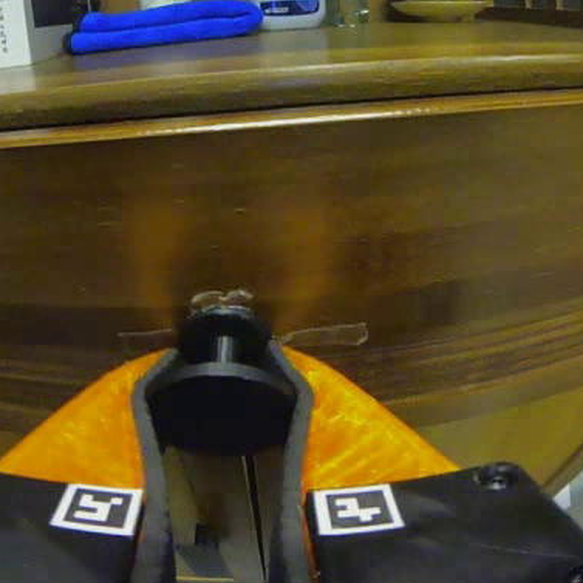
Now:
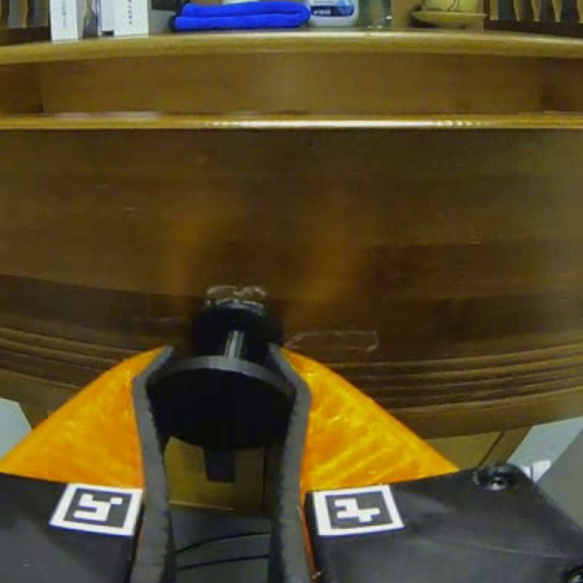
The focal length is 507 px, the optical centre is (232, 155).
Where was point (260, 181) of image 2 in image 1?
moved
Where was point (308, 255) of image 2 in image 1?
moved
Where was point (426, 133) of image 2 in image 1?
moved
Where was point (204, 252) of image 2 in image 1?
moved
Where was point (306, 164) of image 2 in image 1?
moved
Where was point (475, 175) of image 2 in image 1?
moved
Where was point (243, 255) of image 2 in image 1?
moved
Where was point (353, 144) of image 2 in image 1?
moved
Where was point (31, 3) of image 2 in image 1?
out of view
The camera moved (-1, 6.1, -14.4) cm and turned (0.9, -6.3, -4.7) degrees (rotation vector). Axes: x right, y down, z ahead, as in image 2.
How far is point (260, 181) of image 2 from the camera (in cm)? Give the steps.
Match in image 1: it moved, so can't triangulate
Estimated depth ≈ 12.8 cm
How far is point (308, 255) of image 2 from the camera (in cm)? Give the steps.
Match in image 1: it moved, so can't triangulate
Estimated depth ≈ 13.4 cm
